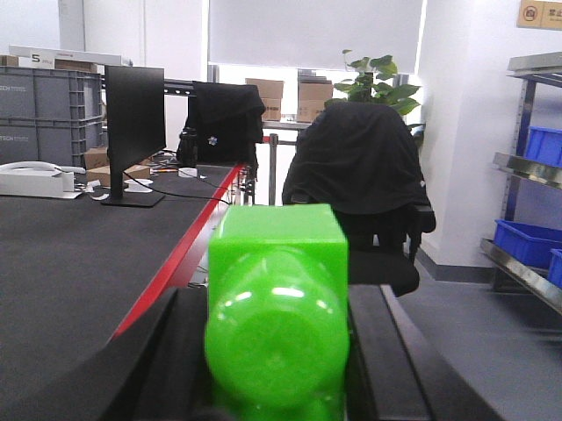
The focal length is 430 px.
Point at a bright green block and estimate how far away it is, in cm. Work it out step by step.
Position in the image: (277, 338)
Opposite edges: (210, 312), (346, 312)
Apparent size = 346 - 210 = 136 px
True size ≈ 2.7 cm
Distance from the camera = focal length × true size / apparent size = 430 × 2.7 / 136 = 8.5 cm
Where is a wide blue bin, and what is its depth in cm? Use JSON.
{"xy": [529, 243], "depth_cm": 216.9}
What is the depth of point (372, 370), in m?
0.078
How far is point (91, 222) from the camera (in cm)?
125.5
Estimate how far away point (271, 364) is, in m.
0.081
